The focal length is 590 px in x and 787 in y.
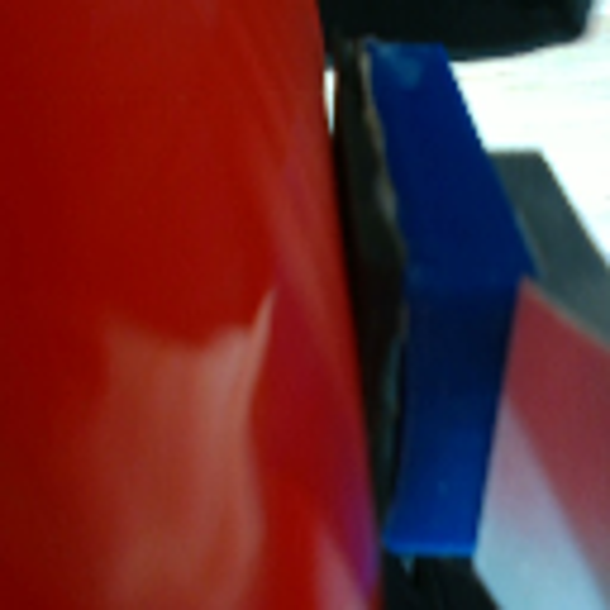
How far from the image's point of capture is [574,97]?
39.9cm
